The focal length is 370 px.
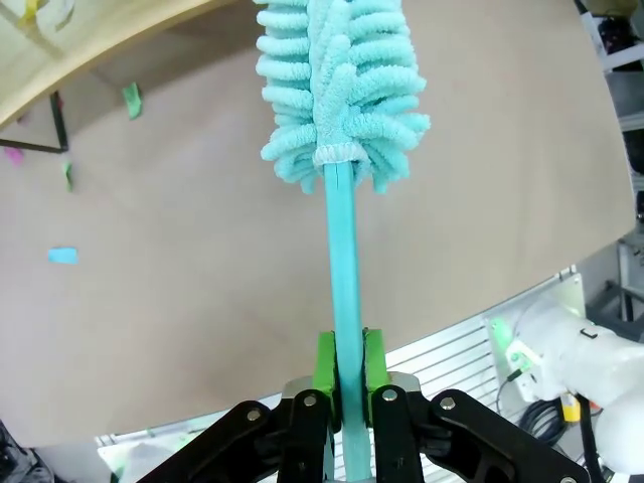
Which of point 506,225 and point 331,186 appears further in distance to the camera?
point 506,225

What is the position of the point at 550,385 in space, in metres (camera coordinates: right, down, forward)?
(0.410, 0.251, 0.547)

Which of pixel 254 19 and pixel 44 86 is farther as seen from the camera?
pixel 254 19

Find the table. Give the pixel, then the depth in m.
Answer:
(201, 302), 0.425 m

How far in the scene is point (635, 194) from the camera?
135.3 cm

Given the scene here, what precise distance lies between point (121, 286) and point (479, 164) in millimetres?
482

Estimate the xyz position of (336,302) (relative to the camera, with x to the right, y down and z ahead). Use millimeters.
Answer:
(3, 18, 122)

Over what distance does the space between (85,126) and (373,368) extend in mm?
460

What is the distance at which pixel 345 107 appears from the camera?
0.355ft

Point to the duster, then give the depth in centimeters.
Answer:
(342, 91), 10.5 centimeters

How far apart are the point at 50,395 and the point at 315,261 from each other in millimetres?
475

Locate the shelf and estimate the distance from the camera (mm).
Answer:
[91, 39], 222 mm

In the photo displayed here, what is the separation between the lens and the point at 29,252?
392 millimetres

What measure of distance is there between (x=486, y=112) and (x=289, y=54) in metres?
0.395

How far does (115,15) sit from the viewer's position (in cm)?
22.1

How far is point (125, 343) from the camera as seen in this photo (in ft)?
1.390

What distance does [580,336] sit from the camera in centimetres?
47.8

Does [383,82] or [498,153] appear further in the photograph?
[498,153]

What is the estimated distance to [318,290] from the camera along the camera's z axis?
1.431 ft

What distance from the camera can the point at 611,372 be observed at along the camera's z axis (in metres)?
0.393
